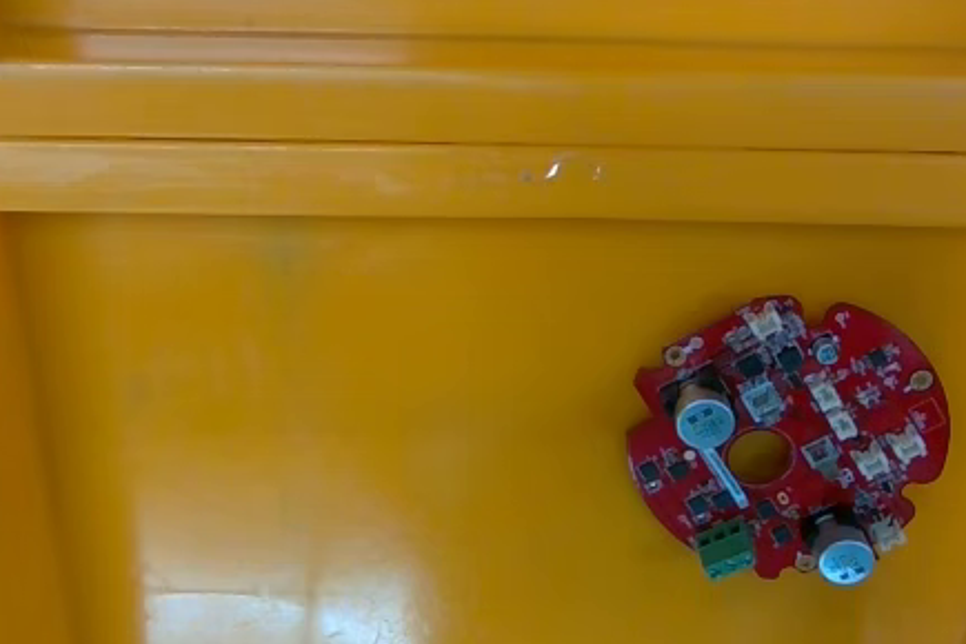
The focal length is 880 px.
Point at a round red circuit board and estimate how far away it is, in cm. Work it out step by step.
Position in the image: (853, 414)
Endpoints: (631, 468), (945, 398)
Span in pixels = sqrt((945 - 631)^2 + (468 - 398)^2) = 322 px
Real span ≈ 9.2 cm
Distance from the camera = focal length * real span / span in pixels = 880 * 9.2 / 322 = 25.1 cm
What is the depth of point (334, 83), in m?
0.17
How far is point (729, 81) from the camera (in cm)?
17.3
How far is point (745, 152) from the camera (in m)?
0.18
